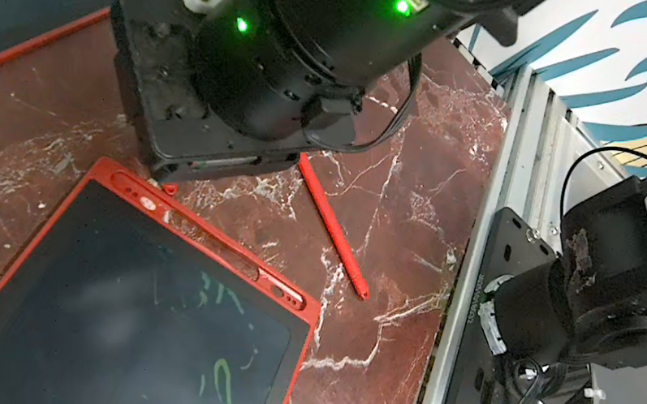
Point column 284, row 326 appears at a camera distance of 310 mm.
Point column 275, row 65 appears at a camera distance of 188 mm.
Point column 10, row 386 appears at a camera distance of 232 mm.
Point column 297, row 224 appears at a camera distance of 347 mm.
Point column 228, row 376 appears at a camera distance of 282 mm.
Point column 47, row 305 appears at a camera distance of 251 mm.
